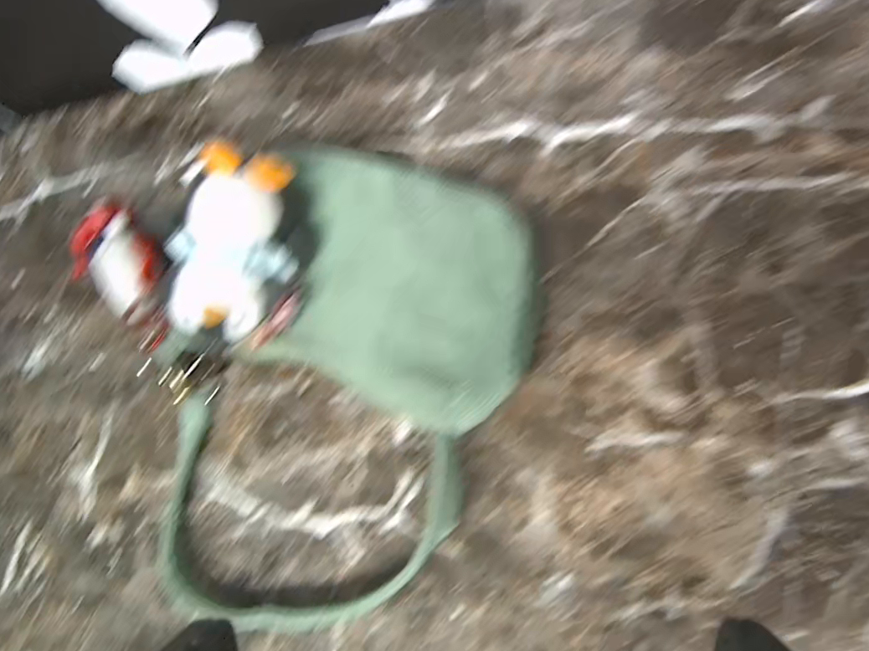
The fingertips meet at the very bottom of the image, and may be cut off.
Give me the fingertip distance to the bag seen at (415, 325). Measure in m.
0.258 metres
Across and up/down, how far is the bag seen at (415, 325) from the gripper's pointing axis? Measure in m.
Left by 0.034 metres, down by 0.069 metres
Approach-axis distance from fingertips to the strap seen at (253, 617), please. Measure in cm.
15.9 centimetres
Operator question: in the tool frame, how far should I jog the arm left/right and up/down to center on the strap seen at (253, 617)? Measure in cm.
Left by 12.7 centimetres, down by 20.4 centimetres
